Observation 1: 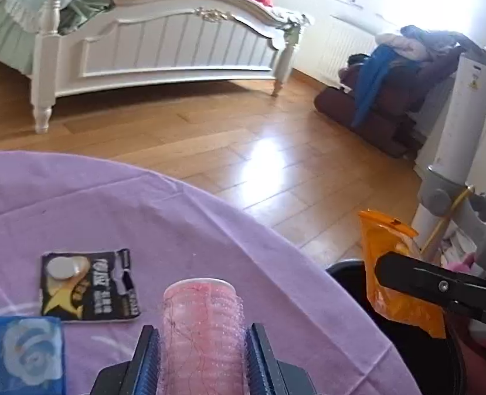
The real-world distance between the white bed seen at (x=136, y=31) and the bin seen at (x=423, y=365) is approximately 5 feet.
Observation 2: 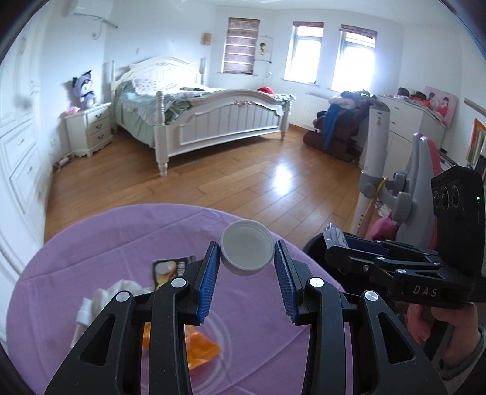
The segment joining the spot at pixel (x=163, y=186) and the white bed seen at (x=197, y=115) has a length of 2 feet.
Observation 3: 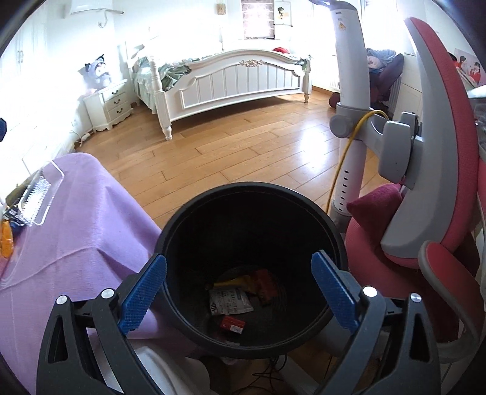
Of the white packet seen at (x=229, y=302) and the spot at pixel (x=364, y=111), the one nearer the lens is the spot at pixel (x=364, y=111).
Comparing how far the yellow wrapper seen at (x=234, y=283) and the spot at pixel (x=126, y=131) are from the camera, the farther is the spot at pixel (x=126, y=131).
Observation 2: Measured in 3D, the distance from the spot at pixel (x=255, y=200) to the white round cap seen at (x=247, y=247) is 4 feet.
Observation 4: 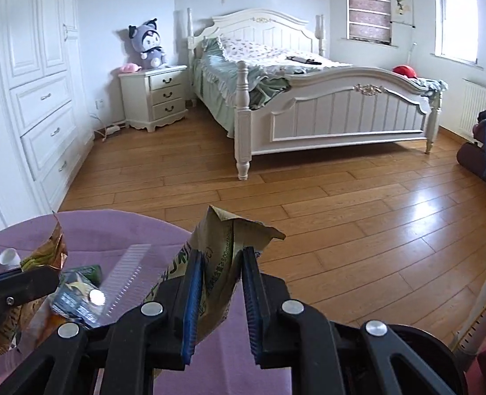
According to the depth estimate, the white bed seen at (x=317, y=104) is 5 feet from the camera.
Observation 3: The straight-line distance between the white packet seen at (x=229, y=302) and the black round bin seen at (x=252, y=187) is 1 foot.
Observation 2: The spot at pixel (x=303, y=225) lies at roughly 4 feet from the camera.
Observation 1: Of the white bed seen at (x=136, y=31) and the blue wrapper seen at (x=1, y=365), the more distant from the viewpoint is the white bed.
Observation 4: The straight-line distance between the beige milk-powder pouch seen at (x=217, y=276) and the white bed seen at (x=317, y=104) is 5 feet.
